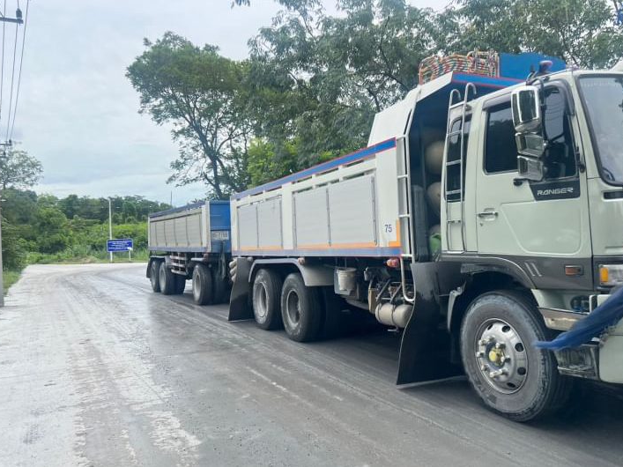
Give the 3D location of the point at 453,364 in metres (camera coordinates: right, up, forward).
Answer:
(1.53, -1.41, 5.85)

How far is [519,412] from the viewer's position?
4417 millimetres

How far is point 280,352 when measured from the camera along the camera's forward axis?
25.6ft

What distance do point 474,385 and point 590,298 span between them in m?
1.49

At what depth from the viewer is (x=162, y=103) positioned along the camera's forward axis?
2845 centimetres

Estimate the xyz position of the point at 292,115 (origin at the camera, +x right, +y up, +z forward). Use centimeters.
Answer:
(-56, 341, 1583)

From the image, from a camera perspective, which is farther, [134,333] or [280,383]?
[134,333]

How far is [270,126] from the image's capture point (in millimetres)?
16555

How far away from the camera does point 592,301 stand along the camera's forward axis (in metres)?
3.80

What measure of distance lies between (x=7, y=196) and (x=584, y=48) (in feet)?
193

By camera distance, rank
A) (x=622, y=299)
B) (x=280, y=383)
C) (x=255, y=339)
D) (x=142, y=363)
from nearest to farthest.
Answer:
(x=622, y=299) → (x=280, y=383) → (x=142, y=363) → (x=255, y=339)

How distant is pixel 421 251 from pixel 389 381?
1514 millimetres

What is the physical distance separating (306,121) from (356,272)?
8.12m

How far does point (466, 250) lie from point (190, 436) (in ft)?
9.60

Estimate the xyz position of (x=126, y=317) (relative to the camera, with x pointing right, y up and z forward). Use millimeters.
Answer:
(-4110, -1871, 12232)

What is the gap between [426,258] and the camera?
18.9 ft

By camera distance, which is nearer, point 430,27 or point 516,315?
point 516,315

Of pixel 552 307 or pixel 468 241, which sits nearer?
pixel 552 307

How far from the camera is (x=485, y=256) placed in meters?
4.74

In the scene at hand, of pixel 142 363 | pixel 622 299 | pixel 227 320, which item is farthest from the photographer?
pixel 227 320

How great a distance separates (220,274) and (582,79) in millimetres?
10692

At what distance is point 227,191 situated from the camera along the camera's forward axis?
30.6 meters

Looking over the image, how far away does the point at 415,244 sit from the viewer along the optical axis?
18.7 feet
